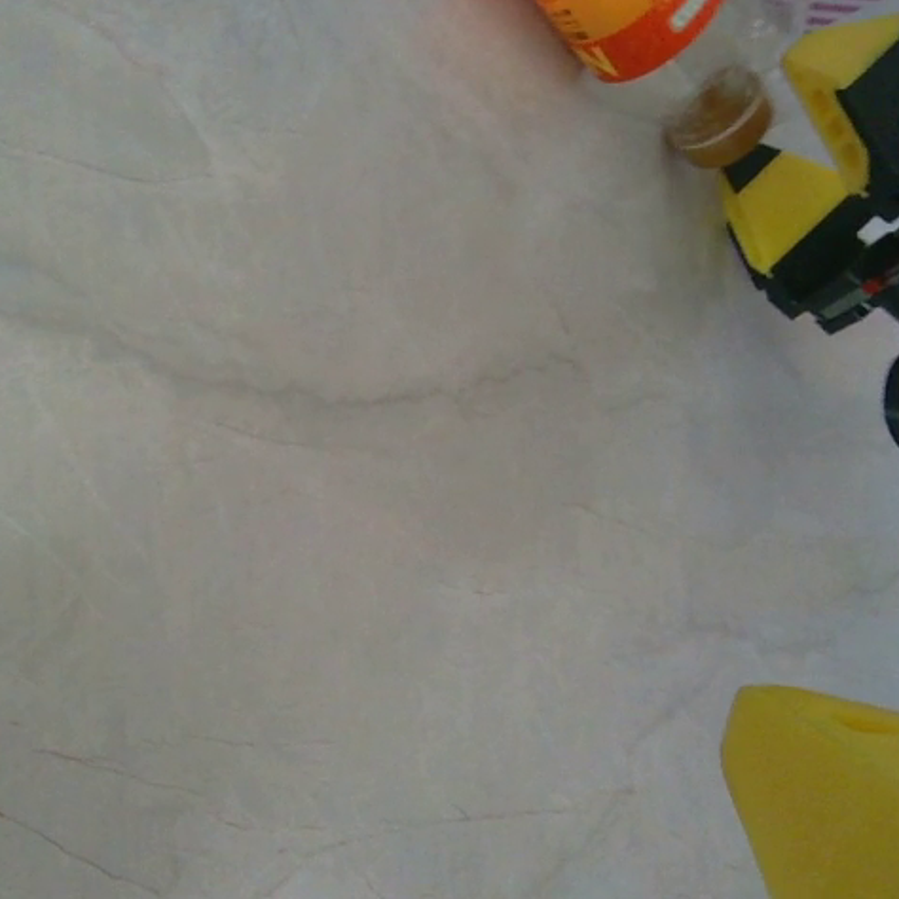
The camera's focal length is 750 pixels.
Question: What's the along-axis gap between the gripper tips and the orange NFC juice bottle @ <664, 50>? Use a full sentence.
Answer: Depth-wise, along the approach, the orange NFC juice bottle @ <664, 50> lies in front of the fingers by 25 cm.

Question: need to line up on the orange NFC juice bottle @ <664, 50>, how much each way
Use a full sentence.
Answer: The alignment correction needed for the orange NFC juice bottle @ <664, 50> in the gripper's own frame is 12 cm right and 8 cm up.

